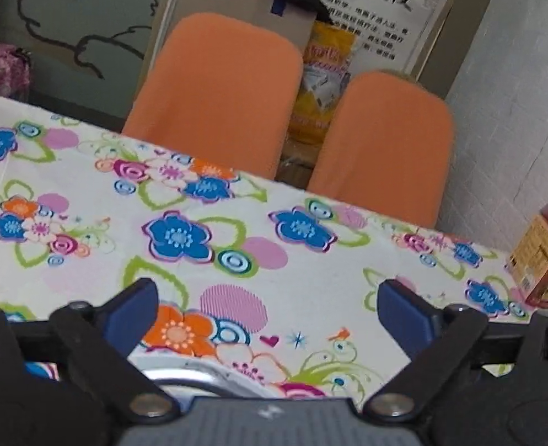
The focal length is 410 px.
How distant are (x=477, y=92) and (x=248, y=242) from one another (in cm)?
112.6

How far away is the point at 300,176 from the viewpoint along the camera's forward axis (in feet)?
4.205

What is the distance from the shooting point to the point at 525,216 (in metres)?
0.894

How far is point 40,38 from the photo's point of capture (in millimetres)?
1313

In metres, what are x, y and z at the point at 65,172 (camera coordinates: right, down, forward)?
(-0.244, -0.055, 0.434)

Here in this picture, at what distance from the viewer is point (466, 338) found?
0.083 metres

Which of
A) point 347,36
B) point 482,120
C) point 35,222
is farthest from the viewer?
point 347,36

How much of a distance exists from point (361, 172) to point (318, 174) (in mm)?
114

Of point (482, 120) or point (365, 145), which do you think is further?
point (482, 120)

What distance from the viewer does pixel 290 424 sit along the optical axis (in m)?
0.055

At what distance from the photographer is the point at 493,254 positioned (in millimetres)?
661

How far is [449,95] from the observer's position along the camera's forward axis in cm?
139.0

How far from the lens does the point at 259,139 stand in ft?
3.072

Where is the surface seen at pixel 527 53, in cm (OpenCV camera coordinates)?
(75.4, -48.2, 97.1)

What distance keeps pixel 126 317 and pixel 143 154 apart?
45.4 centimetres

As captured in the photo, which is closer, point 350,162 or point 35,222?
point 35,222

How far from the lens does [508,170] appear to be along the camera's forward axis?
99.3 centimetres

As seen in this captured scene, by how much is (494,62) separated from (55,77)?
64.34 inches

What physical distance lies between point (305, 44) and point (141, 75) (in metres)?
0.632

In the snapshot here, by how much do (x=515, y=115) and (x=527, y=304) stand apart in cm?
68.9

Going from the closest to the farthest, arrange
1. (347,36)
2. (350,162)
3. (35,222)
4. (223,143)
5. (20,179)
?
1. (35,222)
2. (20,179)
3. (223,143)
4. (350,162)
5. (347,36)

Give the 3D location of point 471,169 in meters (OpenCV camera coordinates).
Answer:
(0.617, -0.156, 1.173)

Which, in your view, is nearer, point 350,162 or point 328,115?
point 350,162
